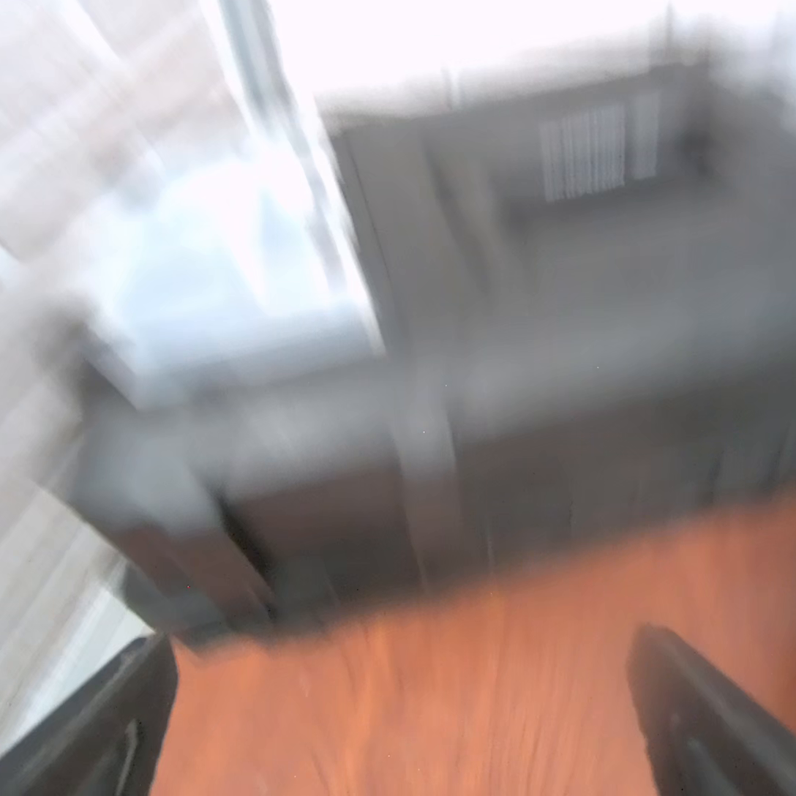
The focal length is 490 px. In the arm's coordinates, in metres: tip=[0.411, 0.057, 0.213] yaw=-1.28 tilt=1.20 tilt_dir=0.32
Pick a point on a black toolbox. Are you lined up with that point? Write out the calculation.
Black toolbox: pixel (590, 374)
Where the gripper would land if lowered straight down: (431, 763)
Gap right in the picture ≈ 0.057 m
Gap up in the picture ≈ 0.074 m
Picture right, in the arm's axes = (cos(yaw), sin(yaw)) = (cos(-1.28), sin(-1.28)) = (0.287, -0.958)
Picture up, in the arm's axes = (-sin(yaw), cos(yaw)) = (0.958, 0.287)
Move = gap right × picture right + gap up × picture up = 0.057 × (0.287, -0.958) + 0.074 × (0.958, 0.287) = (0.087, -0.033) m
Goal = tip + move = (0.411, 0.057) + (0.087, -0.033) = (0.498, 0.024) m
Distance to move = √(0.087² + (-0.033)²) = 0.093 m
Lined up (within 0.02 m)? 0.093 ≥ 0.02, so no
